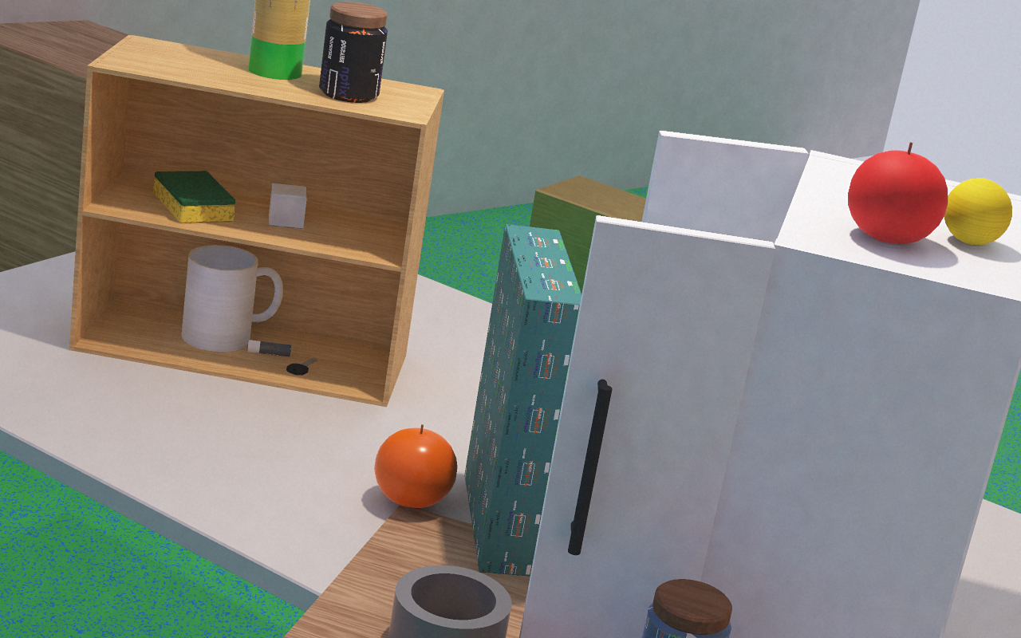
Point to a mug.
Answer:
[223,297]

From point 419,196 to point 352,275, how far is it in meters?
0.210

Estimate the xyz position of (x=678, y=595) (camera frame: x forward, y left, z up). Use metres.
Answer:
(1.438, -0.137, -0.226)

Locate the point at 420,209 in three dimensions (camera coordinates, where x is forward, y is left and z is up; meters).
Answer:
(1.982, 0.101, 0.124)

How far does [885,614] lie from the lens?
150.1 cm

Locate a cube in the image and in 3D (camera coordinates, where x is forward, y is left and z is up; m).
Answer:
(287, 206), at (1.983, 0.252, 0.127)

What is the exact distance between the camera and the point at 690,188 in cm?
169.6

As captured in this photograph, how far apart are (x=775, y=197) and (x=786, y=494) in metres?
0.347

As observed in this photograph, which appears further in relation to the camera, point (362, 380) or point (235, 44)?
point (235, 44)

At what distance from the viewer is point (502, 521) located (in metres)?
1.666

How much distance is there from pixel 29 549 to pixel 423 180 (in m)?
1.638

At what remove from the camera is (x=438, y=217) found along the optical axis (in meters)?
5.333

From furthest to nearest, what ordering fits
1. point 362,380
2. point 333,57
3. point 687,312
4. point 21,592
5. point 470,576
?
point 21,592
point 362,380
point 333,57
point 470,576
point 687,312

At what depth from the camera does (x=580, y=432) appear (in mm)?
1476

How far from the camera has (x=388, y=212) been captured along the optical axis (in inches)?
81.56

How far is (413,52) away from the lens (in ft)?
16.506

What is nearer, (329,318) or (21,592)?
(329,318)

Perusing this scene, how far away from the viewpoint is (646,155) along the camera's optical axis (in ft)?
19.311

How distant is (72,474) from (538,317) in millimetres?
523
